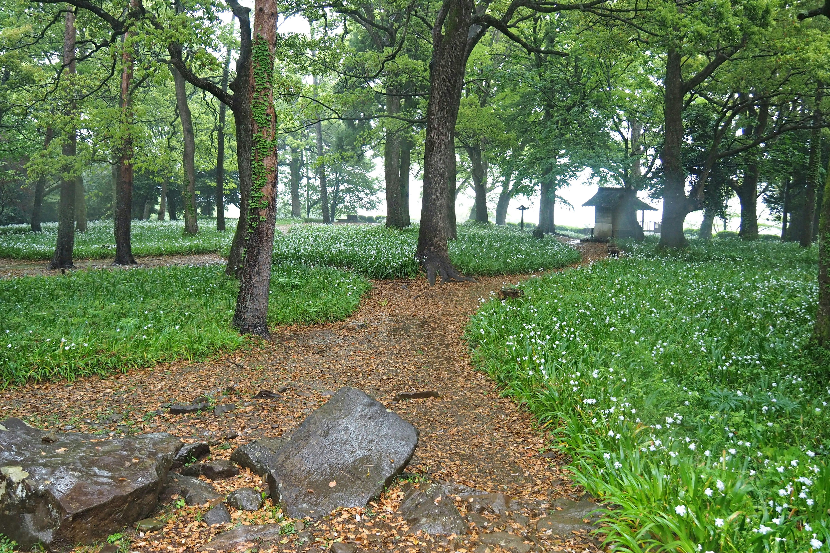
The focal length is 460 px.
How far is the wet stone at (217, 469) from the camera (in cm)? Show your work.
Endpoints: (201, 472), (237, 467)
Actual span: about 32.5 cm
Apparent span = sqrt((237 - 201)^2 + (472 - 467)^2) = 36 px
Distance from the camera = focal length * actual span / apparent span = 460 * 32.5 / 36 = 415.3 cm
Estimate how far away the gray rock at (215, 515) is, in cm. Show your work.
Endpoints: (204, 521), (227, 509)
Actual span: about 19.6 cm
Apparent span = sqrt((227 - 204)^2 + (521 - 509)^2) = 26 px
Distance from the camera = focal length * actual span / apparent span = 460 * 19.6 / 26 = 346.8 cm
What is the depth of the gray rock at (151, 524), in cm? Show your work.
Endpoints: (135, 527), (164, 522)
Actual span: about 22.0 cm
Apparent span = sqrt((164 - 135)^2 + (527 - 522)^2) = 29 px
Distance from the camera = focal length * actual span / apparent span = 460 * 22.0 / 29 = 349.0 cm
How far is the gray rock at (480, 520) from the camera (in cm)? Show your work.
Endpoints: (467, 514), (489, 525)
Actual span: about 19.9 cm
Apparent span = sqrt((489 - 467)^2 + (525 - 514)^2) = 25 px
Distance from the camera = focal length * actual span / apparent span = 460 * 19.9 / 25 = 366.2 cm
